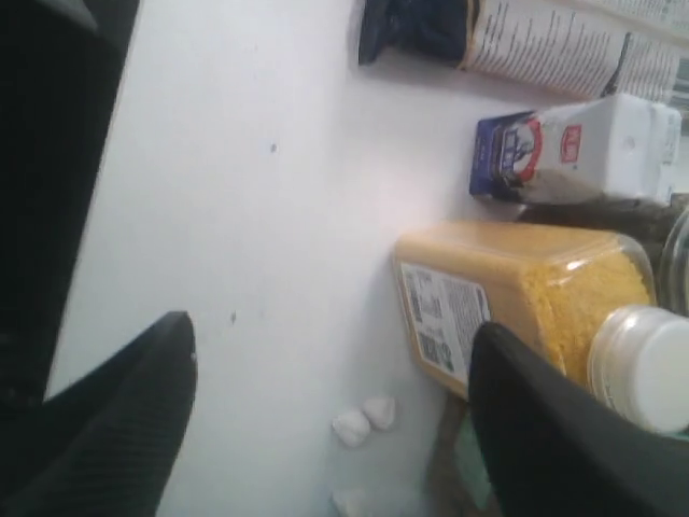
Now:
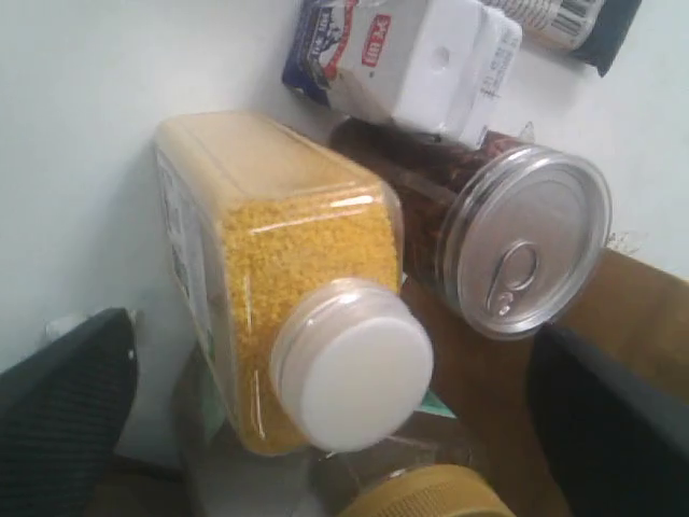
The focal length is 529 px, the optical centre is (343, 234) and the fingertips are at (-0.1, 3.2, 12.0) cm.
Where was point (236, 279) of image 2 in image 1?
[545, 321]
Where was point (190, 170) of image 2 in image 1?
[463, 262]
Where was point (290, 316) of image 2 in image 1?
[592, 341]
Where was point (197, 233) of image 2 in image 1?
[480, 304]
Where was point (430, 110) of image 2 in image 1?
[629, 182]
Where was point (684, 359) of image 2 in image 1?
out of view
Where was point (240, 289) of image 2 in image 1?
[550, 328]
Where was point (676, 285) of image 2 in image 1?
out of view
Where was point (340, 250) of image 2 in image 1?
[609, 289]
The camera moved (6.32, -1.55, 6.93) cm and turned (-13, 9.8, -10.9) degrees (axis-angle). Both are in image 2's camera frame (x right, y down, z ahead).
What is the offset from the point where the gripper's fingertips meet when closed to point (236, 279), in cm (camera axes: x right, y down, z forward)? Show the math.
In image 1: (545, 321)
Lens distortion: small
Without the rotation = (545, 321) rotated by (13, -9.8, 10.9) degrees = (437, 225)
Parallax in x = 437 − 236 = 201 px
Pixels from centre = 437 − 343 = 94 px
Depth = (focal length × move right − pixels from centre × move ahead) ÷ parallax = (529 × 6.32 − 94 × 6.93) ÷ 201 = (3343.28 − 651.42) ÷ 201 = 2691.86 ÷ 201 = 13.4 cm
Right of the camera = (x − centre x) × depth ÷ focal length = (236 − 343) × 13.4 ÷ 529 = -2.7 cm
Down from the camera = (y − centre y) × depth ÷ focal length = (279 − 234) × 13.4 ÷ 529 = 1.1 cm
From the fingertips = (right, down, depth) − fingertips = (-2.7, 1.1, 13.4) − (-0.1, 3.2, 12.0) = (-2.6, -2.1, 1.4) cm
Would the fingertips close on that exact spot? no
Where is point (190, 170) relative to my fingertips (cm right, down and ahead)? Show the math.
In image 1: (463, 262)
Lens distortion: small
Without the rotation = (463, 262) rotated by (13, -9.8, 10.9) degrees = (375, 156)
Parallax in x = 375 − 190 = 185 px
Pixels from centre = 375 − 343 = 32 px
Depth = (focal length × move right − pixels from centre × move ahead) ÷ parallax = (529 × 6.32 − 32 × 6.93) ÷ 185 = (3343.28 − 221.76) ÷ 185 = 3121.52 ÷ 185 = 16.9 cm
Right of the camera = (x − centre x) × depth ÷ focal length = (190 − 343) × 16.9 ÷ 529 = -4.9 cm
Down from the camera = (y − centre y) × depth ÷ focal length = (170 − 234) × 16.9 ÷ 529 = -2.0 cm
From the fingertips = (right, down, depth) − fingertips = (-4.9, -2.0, 16.9) − (-0.1, 3.2, 12.0) = (-4.8, -5.2, 4.9) cm
Would the fingertips close on that exact spot? no
